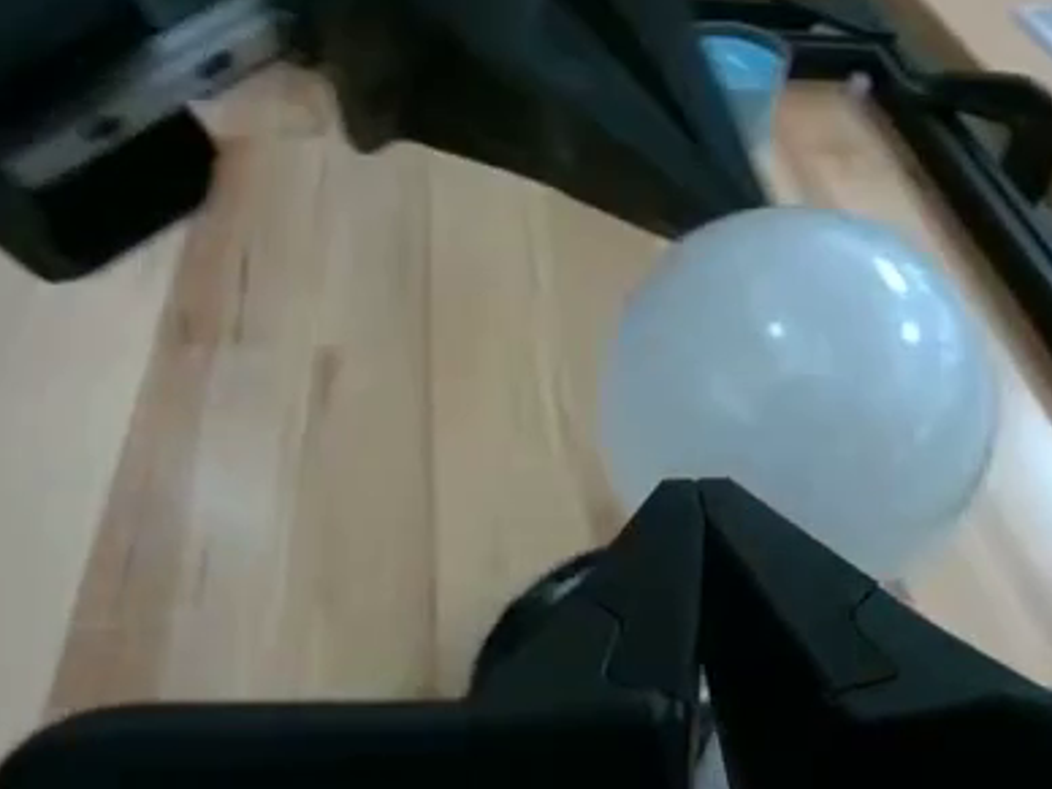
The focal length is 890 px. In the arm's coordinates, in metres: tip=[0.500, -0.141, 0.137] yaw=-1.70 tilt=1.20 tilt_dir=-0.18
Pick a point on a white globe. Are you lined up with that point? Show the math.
White globe: at (798, 383)
Where the gripper would land if lowered straight down: below the image
Gap right in the image ≈ 0.011 m
Gap up in the image ≈ 0.019 m
Image right, in the arm's axes = (cos(yaw), sin(yaw)) = (cos(-1.70), sin(-1.70)) = (-0.129, -0.992)
Image up, in the arm's axes = (-sin(yaw), cos(yaw)) = (0.992, -0.129)
Move = gap right × image right + gap up × image up = 0.011 × (-0.129, -0.992) + 0.019 × (0.992, -0.129) = (0.017, -0.013) m
Goal = tip + move = (0.500, -0.141) + (0.017, -0.013) = (0.517, -0.154) m
Distance to move = √(0.017² + (-0.013)²) = 0.021 m
Lined up (within 0.02 m)? 0.021 ≥ 0.02, so no
